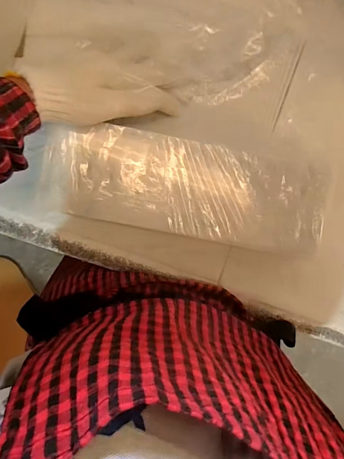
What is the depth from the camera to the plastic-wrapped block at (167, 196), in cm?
37.7
